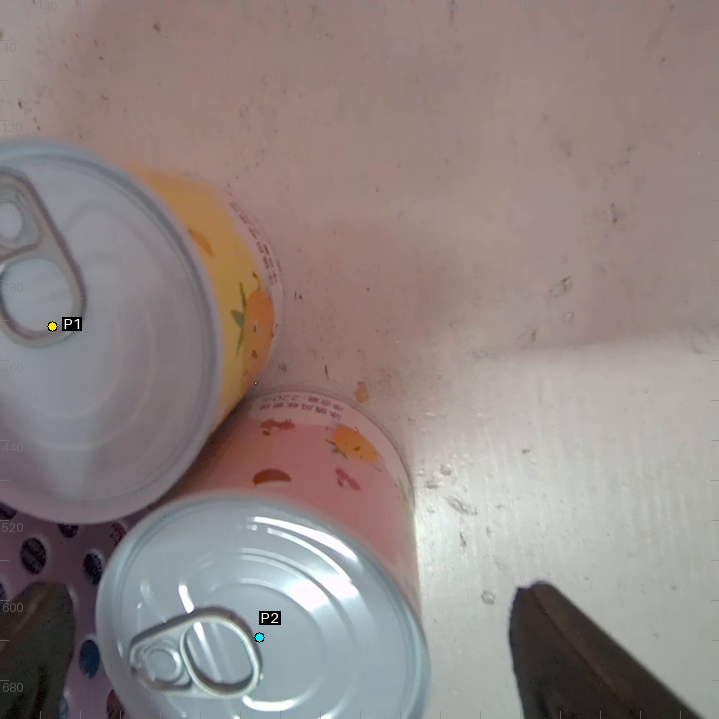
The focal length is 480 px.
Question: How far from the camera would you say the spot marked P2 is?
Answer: 0.108 meters

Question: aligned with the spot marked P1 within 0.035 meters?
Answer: no

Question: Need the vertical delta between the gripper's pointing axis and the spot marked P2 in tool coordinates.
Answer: down: 0.017 meters

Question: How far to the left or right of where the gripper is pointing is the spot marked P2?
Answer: left: 0.010 meters

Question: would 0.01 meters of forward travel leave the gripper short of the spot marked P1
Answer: yes

